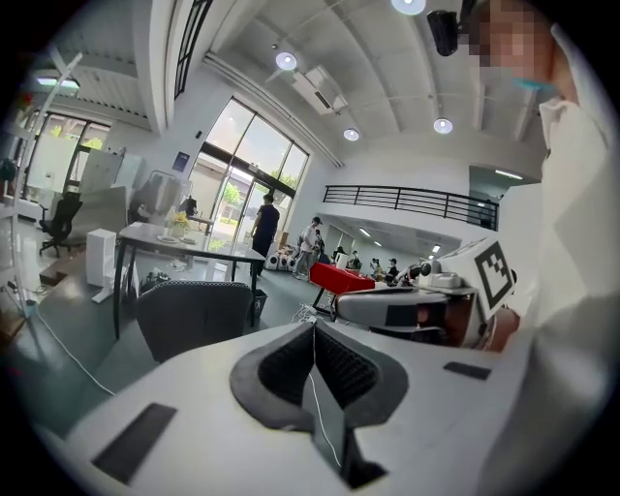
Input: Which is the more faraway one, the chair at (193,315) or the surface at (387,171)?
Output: The surface at (387,171).
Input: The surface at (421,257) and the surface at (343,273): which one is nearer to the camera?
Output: The surface at (343,273).
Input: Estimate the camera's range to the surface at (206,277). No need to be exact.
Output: About 6 feet.
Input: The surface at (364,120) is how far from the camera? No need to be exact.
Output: About 14 feet.
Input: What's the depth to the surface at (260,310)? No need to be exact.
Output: About 5 feet.
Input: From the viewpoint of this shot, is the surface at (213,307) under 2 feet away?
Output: Yes.
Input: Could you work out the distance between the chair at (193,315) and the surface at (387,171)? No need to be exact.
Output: About 20 feet.
